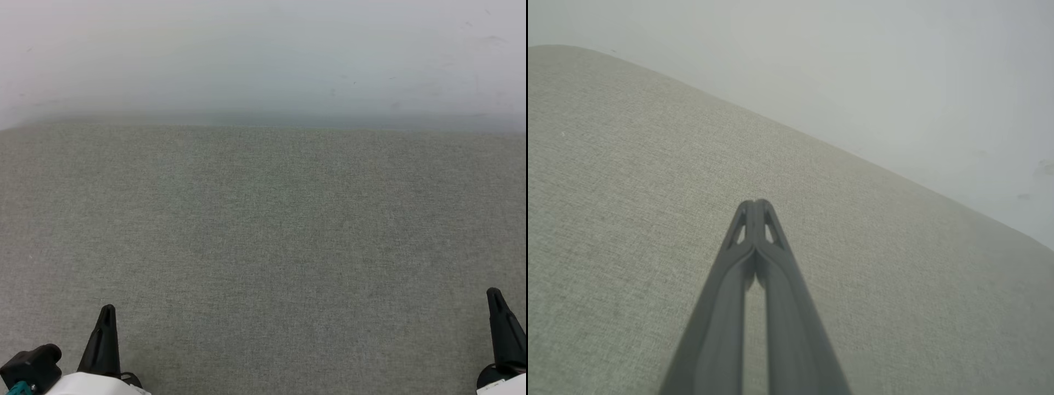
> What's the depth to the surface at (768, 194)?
11.2 in.
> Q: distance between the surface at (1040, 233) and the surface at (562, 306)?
44.7 in.
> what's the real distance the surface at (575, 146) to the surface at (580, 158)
0.8 in.
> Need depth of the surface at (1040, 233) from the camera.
33.4 in.
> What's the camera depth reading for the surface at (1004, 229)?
20.2 in.
